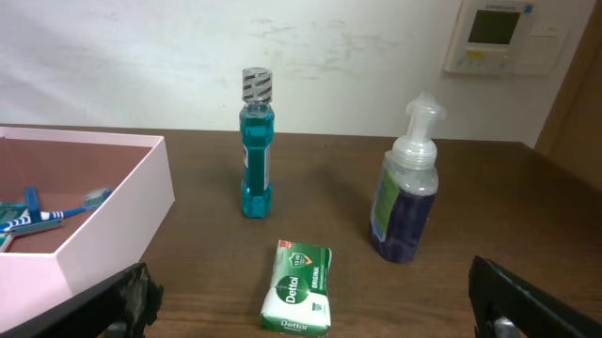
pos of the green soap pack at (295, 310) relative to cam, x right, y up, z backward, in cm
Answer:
(-0.2, -11.4, -24.3)
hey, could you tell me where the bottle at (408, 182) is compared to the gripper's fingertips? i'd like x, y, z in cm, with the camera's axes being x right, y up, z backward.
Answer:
(10.7, 2.1, -20.1)
